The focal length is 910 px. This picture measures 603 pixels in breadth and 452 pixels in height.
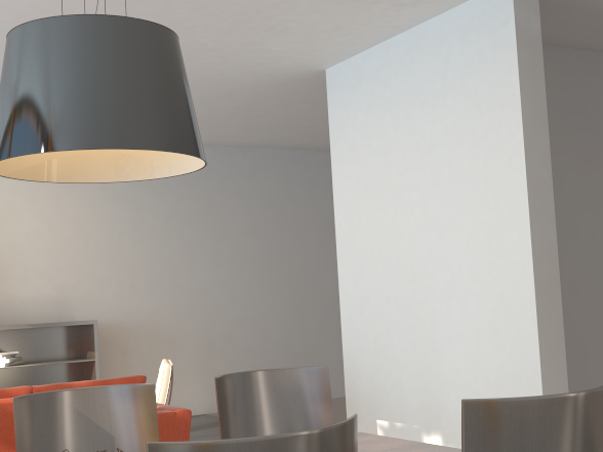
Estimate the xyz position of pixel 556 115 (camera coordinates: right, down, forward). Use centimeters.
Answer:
(203, -88, 723)

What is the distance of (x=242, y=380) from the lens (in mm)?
3403

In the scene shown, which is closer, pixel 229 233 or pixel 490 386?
pixel 490 386

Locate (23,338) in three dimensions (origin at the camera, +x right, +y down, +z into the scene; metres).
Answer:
(-2.88, 1.17, 9.43)

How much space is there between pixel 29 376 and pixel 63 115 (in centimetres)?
779

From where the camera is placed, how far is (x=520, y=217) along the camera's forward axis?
18.5 feet

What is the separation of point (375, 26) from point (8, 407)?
3.59m

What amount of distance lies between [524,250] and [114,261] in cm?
573

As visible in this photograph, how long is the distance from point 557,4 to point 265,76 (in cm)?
257

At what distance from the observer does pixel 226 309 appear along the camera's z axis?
10.8 metres

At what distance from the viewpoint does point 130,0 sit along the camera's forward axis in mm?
5693

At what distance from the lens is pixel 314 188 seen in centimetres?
1154

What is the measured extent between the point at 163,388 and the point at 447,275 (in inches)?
87.6

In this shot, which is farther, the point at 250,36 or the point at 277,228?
the point at 277,228

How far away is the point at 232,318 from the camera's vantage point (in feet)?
35.4

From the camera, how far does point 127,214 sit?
10292 millimetres

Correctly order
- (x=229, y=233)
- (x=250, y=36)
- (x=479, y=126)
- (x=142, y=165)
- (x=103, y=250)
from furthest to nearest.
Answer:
(x=229, y=233) > (x=103, y=250) > (x=250, y=36) > (x=479, y=126) > (x=142, y=165)

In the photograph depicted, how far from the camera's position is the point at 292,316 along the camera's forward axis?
36.8ft

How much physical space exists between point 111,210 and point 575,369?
5459mm

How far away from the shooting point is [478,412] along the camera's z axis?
2.08 metres

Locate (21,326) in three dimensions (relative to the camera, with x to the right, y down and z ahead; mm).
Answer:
(-2740, 984, 8920)

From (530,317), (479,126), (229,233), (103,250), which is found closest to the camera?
(530,317)
